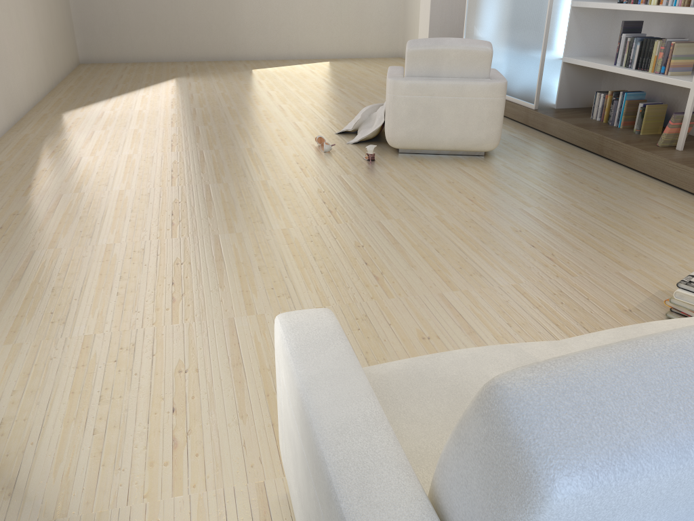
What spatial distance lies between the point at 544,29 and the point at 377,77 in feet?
11.4

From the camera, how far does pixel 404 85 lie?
443cm

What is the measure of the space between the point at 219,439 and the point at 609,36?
209 inches

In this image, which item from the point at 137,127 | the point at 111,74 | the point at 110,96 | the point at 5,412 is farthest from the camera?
the point at 111,74

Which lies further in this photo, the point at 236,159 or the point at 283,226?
the point at 236,159

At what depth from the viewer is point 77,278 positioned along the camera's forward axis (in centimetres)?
272

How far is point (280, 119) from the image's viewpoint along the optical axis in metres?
5.86

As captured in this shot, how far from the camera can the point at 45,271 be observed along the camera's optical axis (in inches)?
109

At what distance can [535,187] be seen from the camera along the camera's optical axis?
400 centimetres

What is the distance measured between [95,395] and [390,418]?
113 centimetres

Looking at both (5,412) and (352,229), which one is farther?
(352,229)

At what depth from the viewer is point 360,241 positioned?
314 centimetres

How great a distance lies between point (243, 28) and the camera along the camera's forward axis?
391 inches

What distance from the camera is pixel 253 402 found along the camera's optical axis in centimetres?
193

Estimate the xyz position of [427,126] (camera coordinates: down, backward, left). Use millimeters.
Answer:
(-1012, -4544, -607)

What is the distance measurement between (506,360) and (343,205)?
2.27m

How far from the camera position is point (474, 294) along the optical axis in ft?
8.58

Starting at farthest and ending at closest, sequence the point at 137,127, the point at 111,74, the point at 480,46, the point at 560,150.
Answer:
the point at 111,74 > the point at 137,127 > the point at 560,150 > the point at 480,46

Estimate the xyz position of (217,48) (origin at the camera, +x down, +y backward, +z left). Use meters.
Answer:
(-3.51, -9.95, 2.14)

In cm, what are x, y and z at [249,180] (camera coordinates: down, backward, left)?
(-54, -408, 66)

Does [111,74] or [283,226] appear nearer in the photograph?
[283,226]

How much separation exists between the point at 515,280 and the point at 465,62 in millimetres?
2281

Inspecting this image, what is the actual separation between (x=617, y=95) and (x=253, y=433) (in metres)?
4.48
